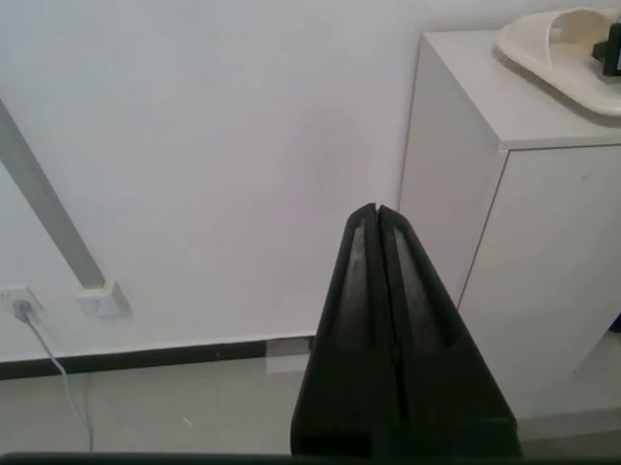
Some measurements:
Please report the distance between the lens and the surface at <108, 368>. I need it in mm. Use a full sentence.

Relative to the camera, the surface at <108, 368> sits at a depth of 1159 mm.

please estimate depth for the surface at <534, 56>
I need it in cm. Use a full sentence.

The surface at <534, 56> sits 45.3 cm from the camera.

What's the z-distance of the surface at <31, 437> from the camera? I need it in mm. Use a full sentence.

The surface at <31, 437> sits 1059 mm from the camera.

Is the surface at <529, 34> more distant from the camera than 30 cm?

Yep.

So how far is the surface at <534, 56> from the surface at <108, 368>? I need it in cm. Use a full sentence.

Going straight from the surface at <534, 56> to the surface at <108, 368> covers 119.9 cm.

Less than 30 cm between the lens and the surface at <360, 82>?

Nope.

